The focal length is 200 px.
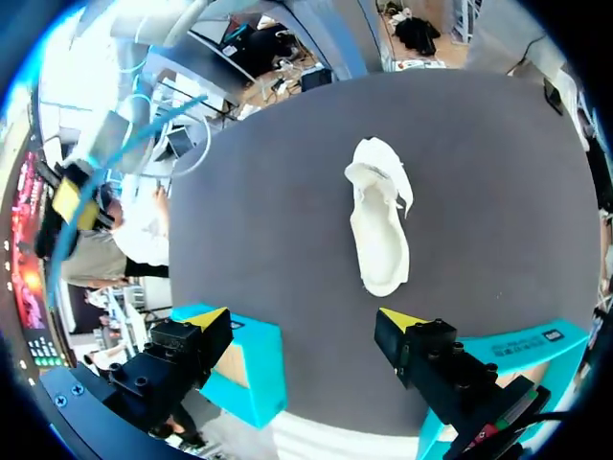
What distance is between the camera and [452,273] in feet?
0.995

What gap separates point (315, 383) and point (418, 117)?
688 millimetres

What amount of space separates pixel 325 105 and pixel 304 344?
60.6cm

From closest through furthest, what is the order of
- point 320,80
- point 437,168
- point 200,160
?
point 437,168, point 200,160, point 320,80

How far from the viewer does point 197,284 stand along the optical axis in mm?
666

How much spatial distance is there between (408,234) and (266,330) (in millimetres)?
389

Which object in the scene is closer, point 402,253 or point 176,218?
point 402,253

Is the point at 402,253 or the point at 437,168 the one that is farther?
the point at 437,168

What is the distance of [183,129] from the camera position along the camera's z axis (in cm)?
89.9

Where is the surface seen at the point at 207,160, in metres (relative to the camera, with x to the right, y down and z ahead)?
(-0.371, -0.284, 0.674)

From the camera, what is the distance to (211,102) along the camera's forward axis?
154.7 centimetres

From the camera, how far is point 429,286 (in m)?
0.324

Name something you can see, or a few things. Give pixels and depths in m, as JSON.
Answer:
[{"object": "shoe", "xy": [378, 225], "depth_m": 0.297}]

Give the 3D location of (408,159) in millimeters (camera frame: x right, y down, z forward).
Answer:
(211, -153, 353)

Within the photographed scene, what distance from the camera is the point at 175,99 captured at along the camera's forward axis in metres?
1.416

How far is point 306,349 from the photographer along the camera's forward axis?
0.442m

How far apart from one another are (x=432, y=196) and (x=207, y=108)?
2.105 m

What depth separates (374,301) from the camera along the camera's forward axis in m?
0.376
